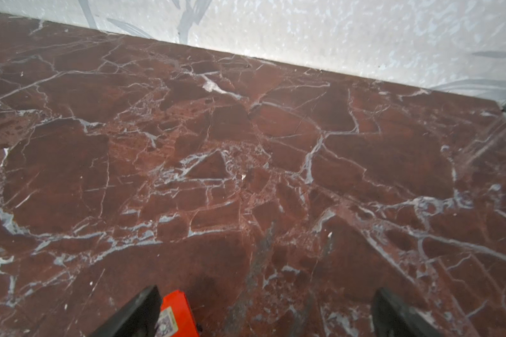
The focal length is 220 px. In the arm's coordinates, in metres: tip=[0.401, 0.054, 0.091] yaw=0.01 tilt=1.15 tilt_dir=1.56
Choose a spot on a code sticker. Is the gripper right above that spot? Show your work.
Code sticker: at (172, 326)
Where the gripper would land: (260, 323)
Offset right in the image ≈ -0.054 m
Offset up in the image ≈ -0.006 m
Image right, in the arm's axes = (cos(yaw), sin(yaw)) = (cos(0.01), sin(0.01)) = (1.000, 0.010)
Image up, in the arm's axes = (-sin(yaw), cos(yaw)) = (-0.010, 1.000)
Move = offset right · image right + offset up · image up = -0.054 · (1.000, 0.010) + (-0.006) · (-0.010, 1.000) = (-0.054, -0.007) m
Target = tip + move = (0.401, 0.054) + (-0.054, -0.007) = (0.347, 0.047) m
Length of the move = √((-0.054)² + (-0.007)²) = 0.054 m
Lined up (within 0.02 m)? 0.054 ≥ 0.02, so no
